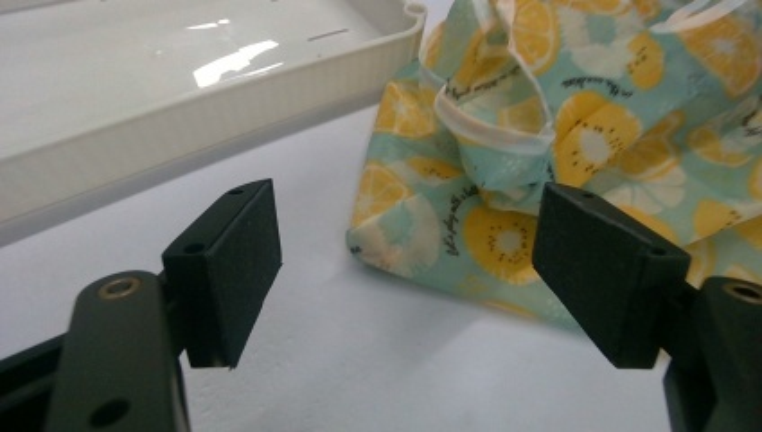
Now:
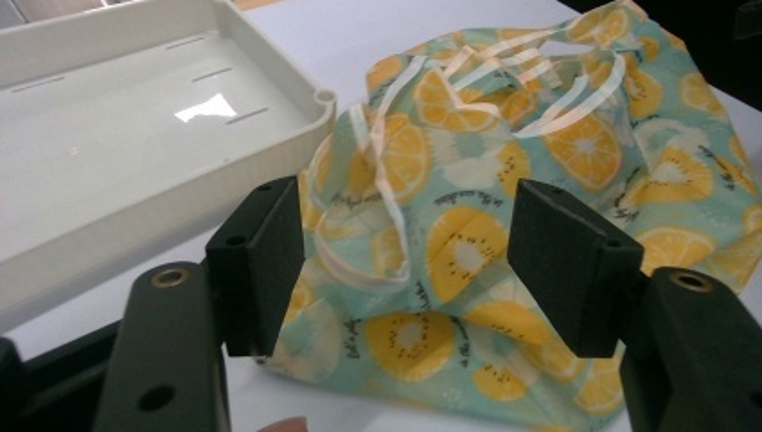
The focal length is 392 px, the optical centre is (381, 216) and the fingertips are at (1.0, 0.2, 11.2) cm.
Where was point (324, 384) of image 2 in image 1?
[420, 280]
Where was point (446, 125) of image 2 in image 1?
[576, 5]
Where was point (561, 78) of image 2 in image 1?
out of view
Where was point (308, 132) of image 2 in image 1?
[397, 40]
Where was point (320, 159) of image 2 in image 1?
[429, 45]
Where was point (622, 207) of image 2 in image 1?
[752, 126]
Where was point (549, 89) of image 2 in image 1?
out of view
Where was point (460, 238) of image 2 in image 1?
[586, 126]
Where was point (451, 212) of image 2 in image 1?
[580, 95]
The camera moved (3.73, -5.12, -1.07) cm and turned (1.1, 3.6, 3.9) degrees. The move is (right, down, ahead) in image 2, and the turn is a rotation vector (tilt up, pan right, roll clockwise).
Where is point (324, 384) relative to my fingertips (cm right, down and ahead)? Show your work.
Match in image 1: (420, 280)
Lens distortion: small
Without the rotation = (420, 280) rotated by (-1.1, -3.6, -3.9) degrees = (400, 285)
Disparity in y = 285 - 384 = -99 px
Pixels from centre = 285 - 216 = 69 px
Depth = (focal length × move down - pixels from centre × move ahead) / disparity = (392 × (-5.12) - 69 × (-1.07)) / (-99) = (-2007.04 - (-73.83)) / (-99) = -1933.21 / (-99) = 19.5 cm
Right of the camera = (x - centre x) × depth / focal length = (324 - 381) × 19.5 / 392 = -2.8 cm
Down from the camera = (y - centre y) × depth / focal length = (384 - 216) × 19.5 / 392 = 8.4 cm
Offset = (right, down, depth) - fingertips = (-2.8, 8.4, 19.5) - (1.0, 0.2, 11.2) = (-3.8, 8.2, 8.3) cm
If I closed now, would that point be between the fingertips? no
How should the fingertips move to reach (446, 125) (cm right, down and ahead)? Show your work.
Match in image 1: (576, 5)
Lens distortion: small
Without the rotation = (576, 5) rotated by (-1.1, -3.6, -3.9) degrees = (531, 9)
Disparity in y = 9 - 125 = -116 px
Pixels from centre = 9 - 216 = -207 px
Depth = (focal length × move down - pixels from centre × move ahead) / disparity = (392 × (-5.12) - (-207) × (-1.07)) / (-116) = (-2007.04 - 221.49) / (-116) = -2228.53 / (-116) = 19.2 cm
Right of the camera = (x - centre x) × depth / focal length = (446 - 381) × 19.2 / 392 = 3.2 cm
Down from the camera = (y - centre y) × depth / focal length = (125 - 216) × 19.2 / 392 = -4.5 cm
Offset = (right, down, depth) - fingertips = (3.2, -4.5, 19.2) - (1.0, 0.2, 11.2) = (2.2, -4.7, 8.0) cm
If I closed now, would that point be between the fingertips? no
